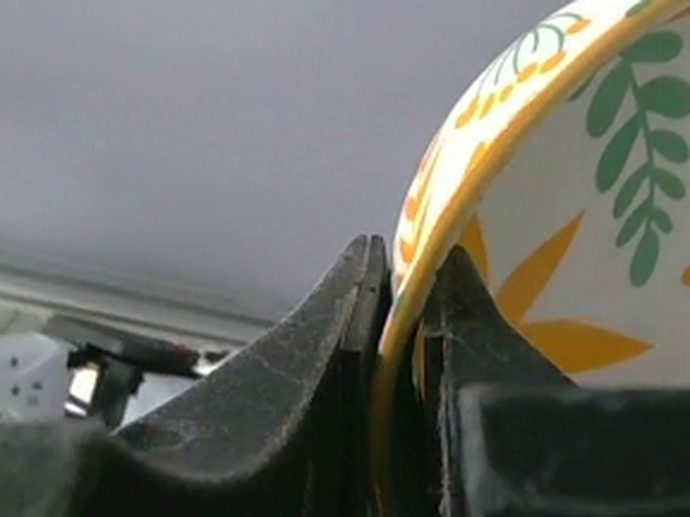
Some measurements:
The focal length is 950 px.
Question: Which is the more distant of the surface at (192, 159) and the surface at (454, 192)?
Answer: The surface at (192, 159).

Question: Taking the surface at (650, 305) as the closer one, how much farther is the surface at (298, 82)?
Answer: 46.3cm.

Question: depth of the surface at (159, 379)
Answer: 62.9cm.

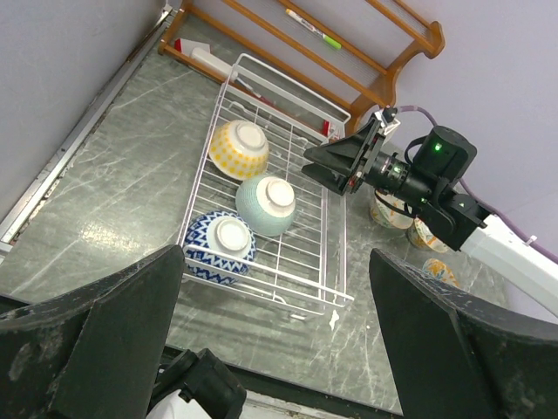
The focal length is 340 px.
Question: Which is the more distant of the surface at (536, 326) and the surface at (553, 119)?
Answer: The surface at (553, 119).

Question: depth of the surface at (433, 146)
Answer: 47.5cm.

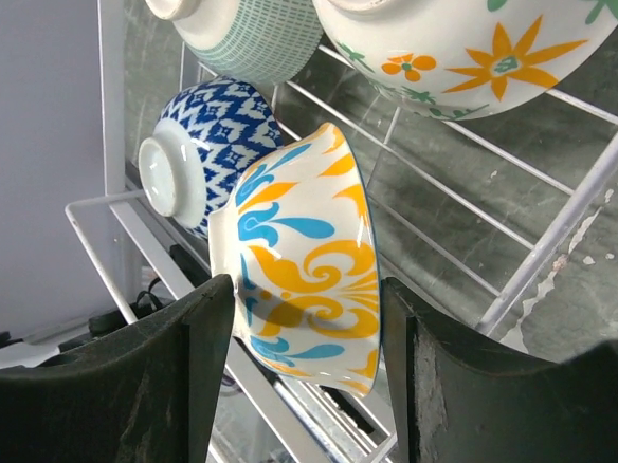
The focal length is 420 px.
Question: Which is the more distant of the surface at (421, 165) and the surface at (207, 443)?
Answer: The surface at (421, 165).

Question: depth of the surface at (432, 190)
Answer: 23.4cm.

